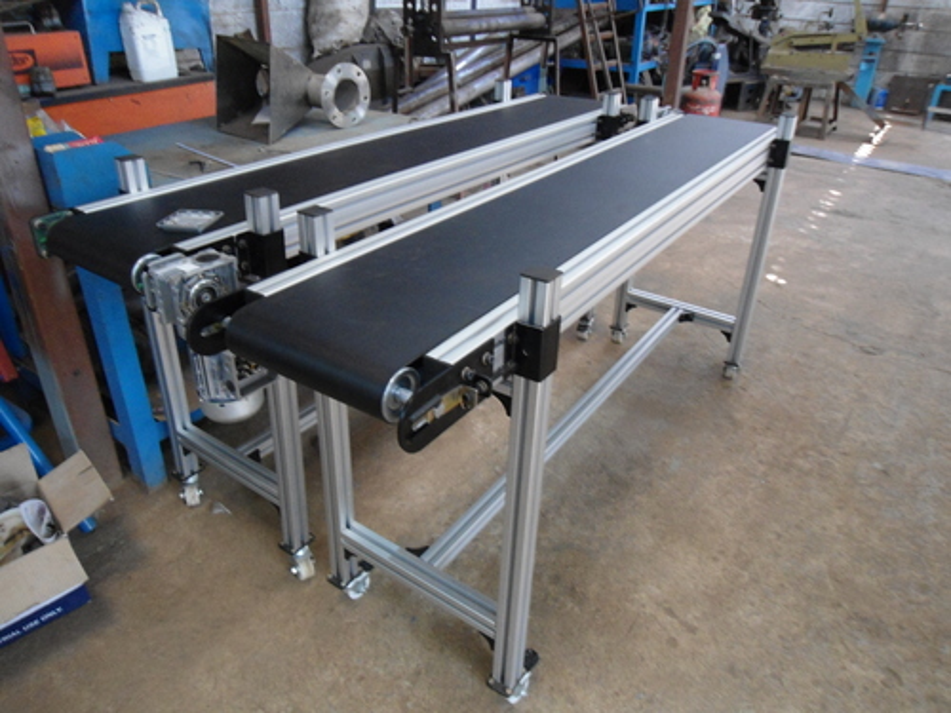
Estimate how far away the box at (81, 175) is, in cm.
168.7
